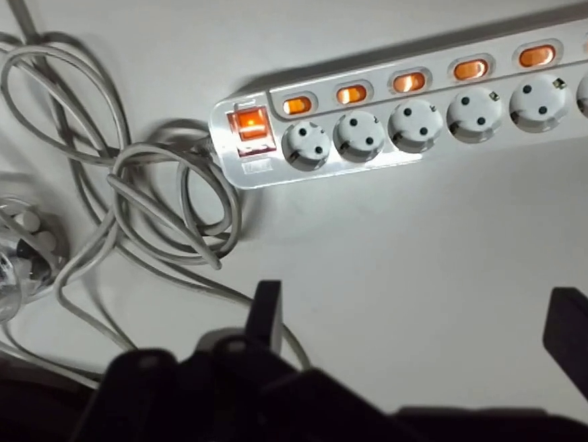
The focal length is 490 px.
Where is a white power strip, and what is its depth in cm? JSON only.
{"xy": [560, 81], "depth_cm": 34.1}
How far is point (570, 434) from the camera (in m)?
0.09
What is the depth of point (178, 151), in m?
0.41
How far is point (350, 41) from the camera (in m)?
0.38
